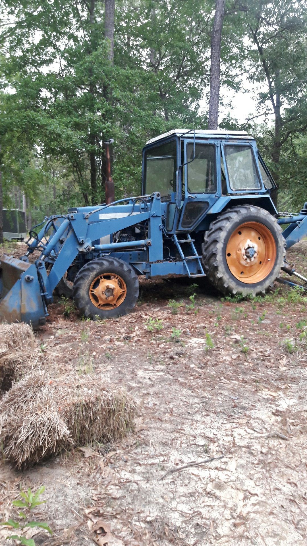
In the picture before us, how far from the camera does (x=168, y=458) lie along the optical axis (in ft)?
9.16

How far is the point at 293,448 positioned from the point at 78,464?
4.96 feet

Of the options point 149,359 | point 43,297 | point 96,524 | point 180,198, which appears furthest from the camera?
point 180,198

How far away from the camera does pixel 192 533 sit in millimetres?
2191

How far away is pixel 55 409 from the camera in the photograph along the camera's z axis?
9.34 ft

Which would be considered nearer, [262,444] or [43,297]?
[262,444]

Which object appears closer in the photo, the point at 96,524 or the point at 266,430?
the point at 96,524

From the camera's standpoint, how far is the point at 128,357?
4.57 metres

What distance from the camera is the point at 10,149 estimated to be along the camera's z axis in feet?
44.0

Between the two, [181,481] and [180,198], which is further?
[180,198]

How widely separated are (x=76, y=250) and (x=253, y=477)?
4.27 meters

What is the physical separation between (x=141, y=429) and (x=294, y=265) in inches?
305

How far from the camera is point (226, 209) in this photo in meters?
7.04

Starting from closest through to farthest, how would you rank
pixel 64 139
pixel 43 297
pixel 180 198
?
pixel 43 297, pixel 180 198, pixel 64 139

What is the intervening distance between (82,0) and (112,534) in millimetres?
17614

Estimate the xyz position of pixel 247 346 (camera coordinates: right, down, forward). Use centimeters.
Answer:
(111, 87, 476)

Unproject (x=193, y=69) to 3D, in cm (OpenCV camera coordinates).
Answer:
(174, -880, 1750)

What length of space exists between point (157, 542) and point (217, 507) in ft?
1.38

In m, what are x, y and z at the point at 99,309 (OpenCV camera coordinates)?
(-0.81, 0.54, 6.02)

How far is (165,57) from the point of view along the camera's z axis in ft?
57.3

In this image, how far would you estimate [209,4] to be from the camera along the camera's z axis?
16.2m

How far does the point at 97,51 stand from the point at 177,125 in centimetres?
332

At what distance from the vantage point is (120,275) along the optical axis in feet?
20.1
